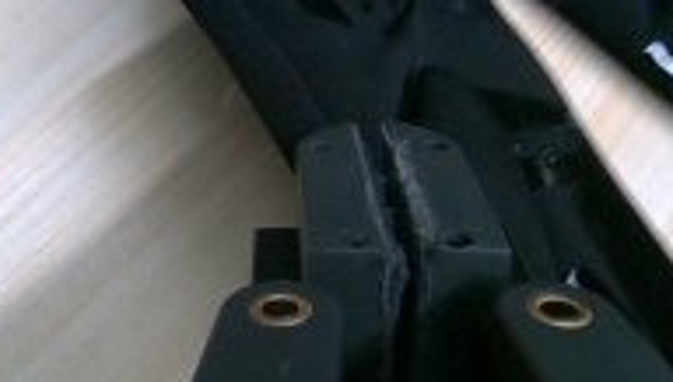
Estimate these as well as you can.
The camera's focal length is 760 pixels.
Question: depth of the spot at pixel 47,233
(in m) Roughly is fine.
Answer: 0.14 m

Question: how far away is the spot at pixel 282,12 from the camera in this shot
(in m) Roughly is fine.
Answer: 0.14 m

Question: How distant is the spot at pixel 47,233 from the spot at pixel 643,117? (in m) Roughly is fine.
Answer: 0.15 m

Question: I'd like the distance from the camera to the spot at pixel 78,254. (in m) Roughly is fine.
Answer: 0.14 m

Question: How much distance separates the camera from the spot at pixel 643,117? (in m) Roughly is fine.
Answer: 0.20 m

